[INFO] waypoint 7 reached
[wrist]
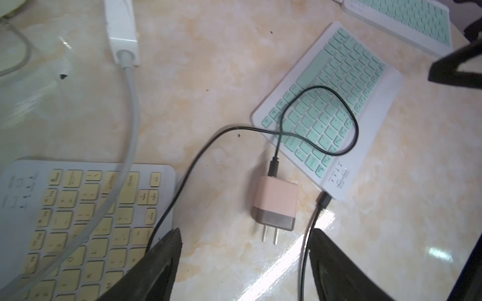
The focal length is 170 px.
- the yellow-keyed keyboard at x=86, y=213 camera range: 16 centimeters.
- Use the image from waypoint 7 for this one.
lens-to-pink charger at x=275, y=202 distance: 17 centimeters.
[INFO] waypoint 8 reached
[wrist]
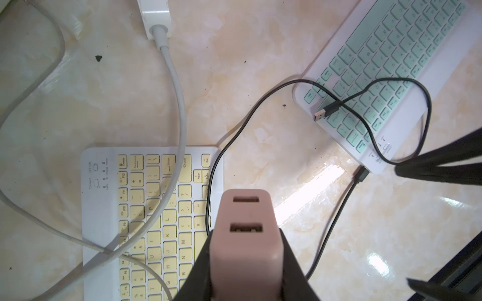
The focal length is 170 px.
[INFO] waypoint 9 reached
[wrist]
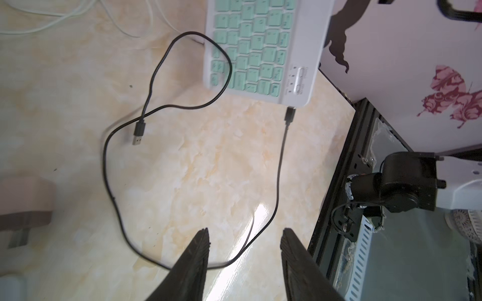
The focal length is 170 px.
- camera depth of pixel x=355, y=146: 45 centimeters.
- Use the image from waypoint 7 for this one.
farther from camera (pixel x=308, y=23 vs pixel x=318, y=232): Pixel x=308, y=23.
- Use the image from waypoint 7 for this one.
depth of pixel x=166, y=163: 19 centimeters.
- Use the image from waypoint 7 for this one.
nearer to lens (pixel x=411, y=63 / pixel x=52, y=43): Pixel x=52, y=43.
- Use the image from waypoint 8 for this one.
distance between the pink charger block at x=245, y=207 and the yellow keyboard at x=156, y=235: 16 centimeters.
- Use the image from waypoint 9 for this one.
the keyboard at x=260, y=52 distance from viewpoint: 20 centimeters.
